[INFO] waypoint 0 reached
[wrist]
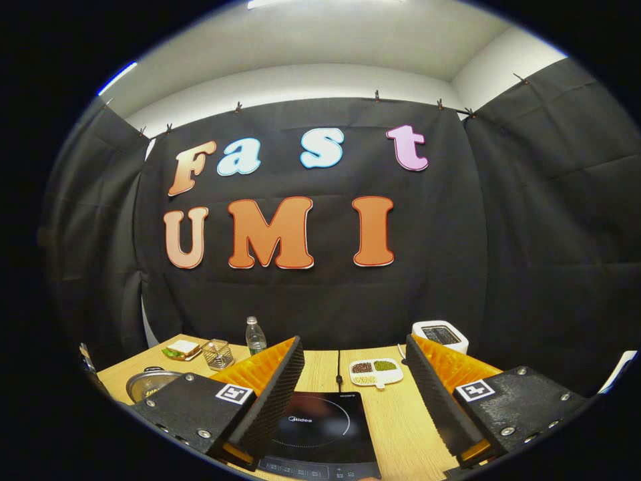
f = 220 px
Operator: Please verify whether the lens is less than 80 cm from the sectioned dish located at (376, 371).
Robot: yes
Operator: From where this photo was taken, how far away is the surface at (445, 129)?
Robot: about 88 cm
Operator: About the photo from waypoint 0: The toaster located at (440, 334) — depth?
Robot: about 45 cm
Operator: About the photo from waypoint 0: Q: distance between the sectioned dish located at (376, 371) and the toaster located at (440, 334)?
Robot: about 24 cm
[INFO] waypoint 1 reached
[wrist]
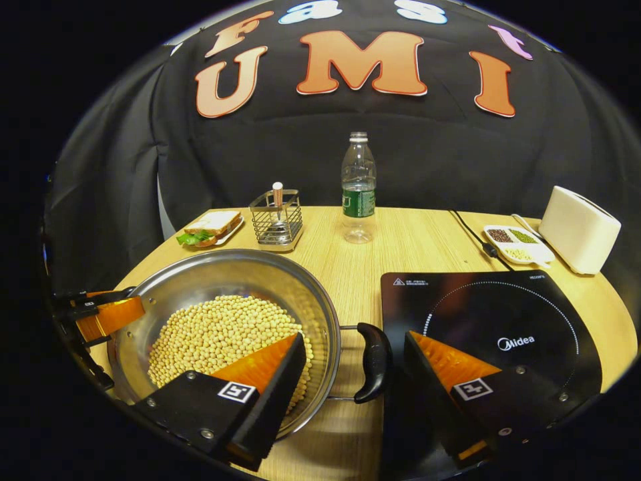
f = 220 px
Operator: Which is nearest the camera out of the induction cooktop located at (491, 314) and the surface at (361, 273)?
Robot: the induction cooktop located at (491, 314)
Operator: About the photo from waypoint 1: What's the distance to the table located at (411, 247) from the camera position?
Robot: about 39 cm
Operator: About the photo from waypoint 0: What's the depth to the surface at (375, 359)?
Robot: about 61 cm
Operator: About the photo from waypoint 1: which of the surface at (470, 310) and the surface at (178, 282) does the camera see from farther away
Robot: the surface at (178, 282)
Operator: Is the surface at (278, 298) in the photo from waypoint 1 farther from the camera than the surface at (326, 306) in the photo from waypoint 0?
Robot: no
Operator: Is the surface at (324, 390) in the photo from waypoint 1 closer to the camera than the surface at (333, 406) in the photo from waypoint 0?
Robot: yes
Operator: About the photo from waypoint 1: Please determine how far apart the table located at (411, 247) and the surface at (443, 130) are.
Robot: about 43 cm
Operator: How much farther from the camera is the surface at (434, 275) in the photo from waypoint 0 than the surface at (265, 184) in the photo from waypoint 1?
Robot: 14 cm
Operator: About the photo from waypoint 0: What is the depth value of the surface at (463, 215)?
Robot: about 81 cm
